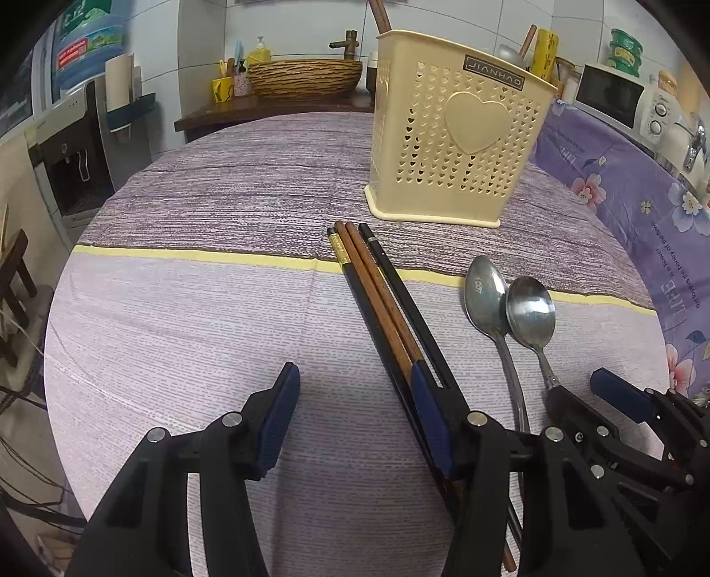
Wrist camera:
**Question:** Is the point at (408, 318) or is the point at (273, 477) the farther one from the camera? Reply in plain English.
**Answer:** It would be the point at (408, 318).

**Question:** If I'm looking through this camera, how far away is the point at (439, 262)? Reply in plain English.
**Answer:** The point at (439, 262) sits about 19 centimetres away.

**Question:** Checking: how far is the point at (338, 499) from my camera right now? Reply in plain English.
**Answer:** Roughly 9 centimetres.

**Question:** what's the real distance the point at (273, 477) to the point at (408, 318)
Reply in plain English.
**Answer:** 11 centimetres

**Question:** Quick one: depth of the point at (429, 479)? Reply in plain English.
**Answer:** Close to 10 centimetres.

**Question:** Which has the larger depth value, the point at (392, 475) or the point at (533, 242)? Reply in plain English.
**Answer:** The point at (533, 242), by depth.

